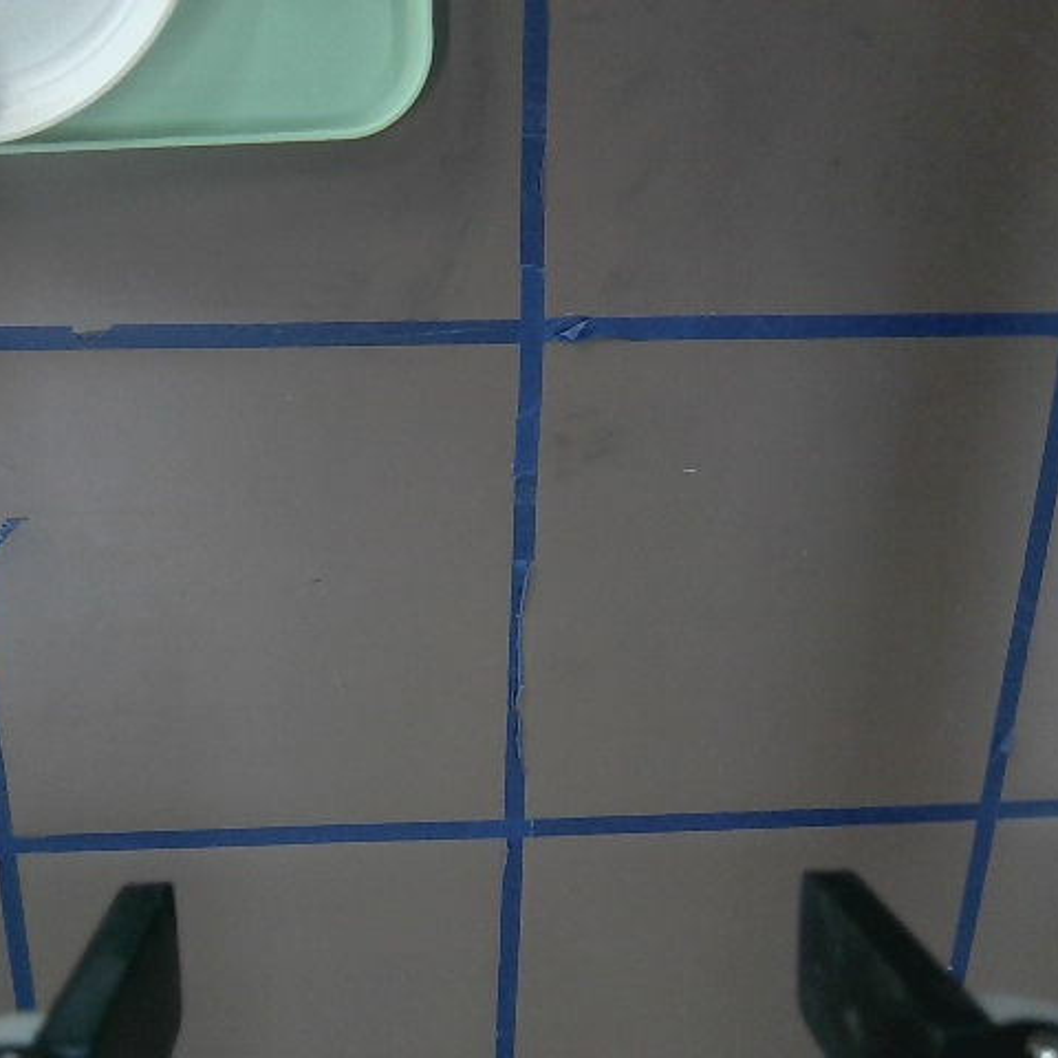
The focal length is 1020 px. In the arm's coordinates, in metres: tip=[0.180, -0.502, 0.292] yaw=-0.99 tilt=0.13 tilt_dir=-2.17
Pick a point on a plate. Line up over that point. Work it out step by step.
Plate: pixel (31, 60)
Where the gripper would land: (402, 514)
Offset right in the image ≈ -0.137 m
Offset up in the image ≈ 0.185 m
Image right, in the arm's axes = (cos(yaw), sin(yaw)) = (cos(-0.99), sin(-0.99)) = (0.549, -0.836)
Image up, in the arm's axes = (-sin(yaw), cos(yaw)) = (0.836, 0.549)
Move = offset right × image right + offset up × image up = -0.137 × (0.549, -0.836) + 0.185 × (0.836, 0.549) = (0.079, 0.216) m
Goal = tip + move = (0.180, -0.502) + (0.079, 0.216) = (0.259, -0.286) m
Distance to move = √(0.079² + 0.216²) = 0.230 m
Lined up to begin with (within 0.02 m)? 0.230 ≥ 0.02, so no
